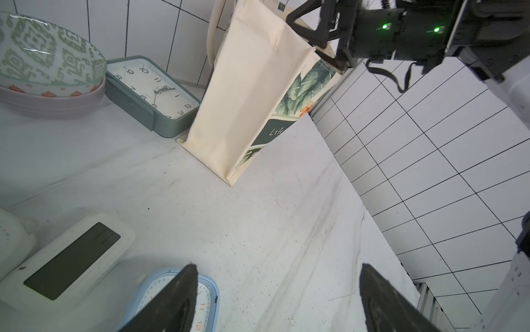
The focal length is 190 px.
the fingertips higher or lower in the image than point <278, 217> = lower
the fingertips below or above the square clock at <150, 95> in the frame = below
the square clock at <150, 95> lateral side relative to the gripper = left
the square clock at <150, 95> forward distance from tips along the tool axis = 11.0 in
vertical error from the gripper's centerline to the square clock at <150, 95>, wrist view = up 1.8 in
